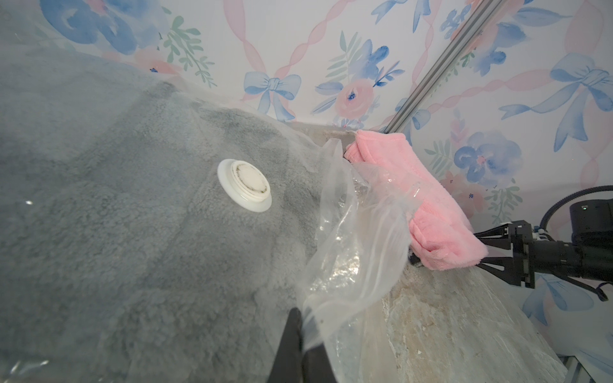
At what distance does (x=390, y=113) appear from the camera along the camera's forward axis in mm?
767

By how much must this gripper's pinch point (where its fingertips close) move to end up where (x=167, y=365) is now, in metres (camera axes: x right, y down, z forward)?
(-0.069, 0.030, 0.013)

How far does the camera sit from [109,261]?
0.121 m

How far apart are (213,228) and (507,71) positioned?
0.776 m

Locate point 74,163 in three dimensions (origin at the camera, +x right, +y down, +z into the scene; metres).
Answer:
(-0.157, -0.021, 0.147)

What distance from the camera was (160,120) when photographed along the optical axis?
7.92 inches

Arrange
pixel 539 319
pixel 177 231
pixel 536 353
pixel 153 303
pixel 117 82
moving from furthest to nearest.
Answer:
pixel 539 319, pixel 536 353, pixel 117 82, pixel 177 231, pixel 153 303

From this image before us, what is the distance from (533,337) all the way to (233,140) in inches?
28.75

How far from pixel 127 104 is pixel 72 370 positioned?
19.2 centimetres

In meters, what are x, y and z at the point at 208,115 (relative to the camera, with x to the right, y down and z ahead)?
(-0.102, -0.081, 0.231)

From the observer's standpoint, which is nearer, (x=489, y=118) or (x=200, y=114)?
(x=200, y=114)

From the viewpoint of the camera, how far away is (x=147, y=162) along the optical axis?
170 mm

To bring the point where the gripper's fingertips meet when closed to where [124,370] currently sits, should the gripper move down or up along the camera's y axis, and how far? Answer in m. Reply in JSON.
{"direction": "down", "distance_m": 0.029}

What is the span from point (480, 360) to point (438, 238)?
0.214m

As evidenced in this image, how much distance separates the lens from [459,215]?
45.6 centimetres

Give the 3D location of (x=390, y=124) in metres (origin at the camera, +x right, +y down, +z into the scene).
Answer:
(0.331, -0.250, 0.807)

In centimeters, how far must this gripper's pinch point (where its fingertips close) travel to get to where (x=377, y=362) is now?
30.6

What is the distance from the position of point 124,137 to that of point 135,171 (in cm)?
3.8

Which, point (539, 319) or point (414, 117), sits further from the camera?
point (414, 117)

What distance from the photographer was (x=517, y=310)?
51.2cm

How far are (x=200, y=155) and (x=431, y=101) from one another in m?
0.775

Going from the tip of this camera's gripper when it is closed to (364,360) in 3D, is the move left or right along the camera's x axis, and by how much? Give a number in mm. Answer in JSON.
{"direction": "right", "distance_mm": 89}

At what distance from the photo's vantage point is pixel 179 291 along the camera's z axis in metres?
0.125

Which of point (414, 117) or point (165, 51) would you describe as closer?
point (165, 51)

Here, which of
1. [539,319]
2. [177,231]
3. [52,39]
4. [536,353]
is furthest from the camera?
[539,319]

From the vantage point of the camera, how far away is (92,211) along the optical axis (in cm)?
13.2

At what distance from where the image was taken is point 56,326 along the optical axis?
101 mm
